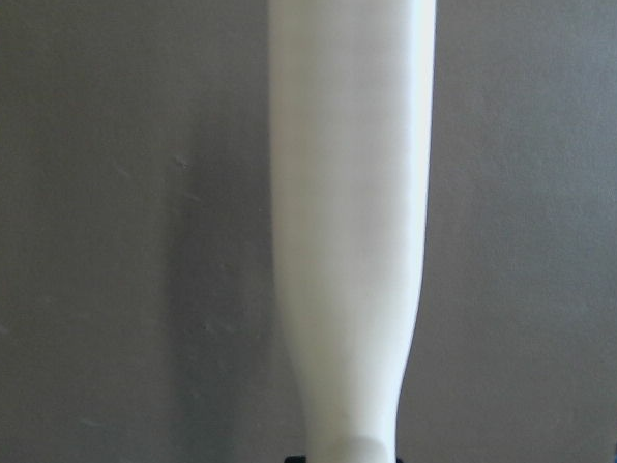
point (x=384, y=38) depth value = 11.5 cm
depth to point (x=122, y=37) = 24.7 cm
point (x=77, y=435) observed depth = 27.1 cm
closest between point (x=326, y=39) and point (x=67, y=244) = point (x=326, y=39)
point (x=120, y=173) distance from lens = 25.6 cm
